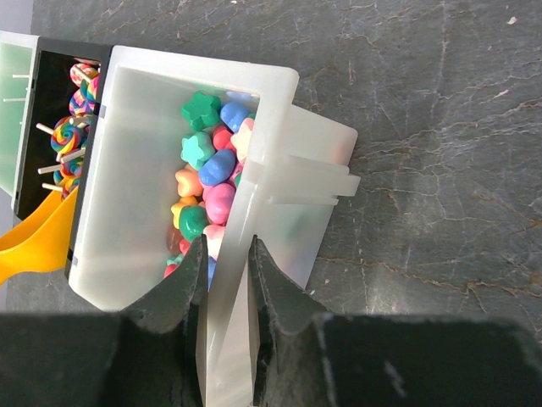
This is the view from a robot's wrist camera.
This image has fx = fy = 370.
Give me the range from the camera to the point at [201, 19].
The camera is 26.0 cm from the point at [201, 19].
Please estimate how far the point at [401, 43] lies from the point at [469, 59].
Estimated: 3.0 cm.
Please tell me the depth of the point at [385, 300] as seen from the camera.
Roughly 17.5 cm.
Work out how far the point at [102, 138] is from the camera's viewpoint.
About 18.6 cm from the camera.
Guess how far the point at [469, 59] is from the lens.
Roughly 15.7 cm.
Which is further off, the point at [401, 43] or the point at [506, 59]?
The point at [401, 43] is further away.
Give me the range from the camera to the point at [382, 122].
Depth: 17.8 cm.
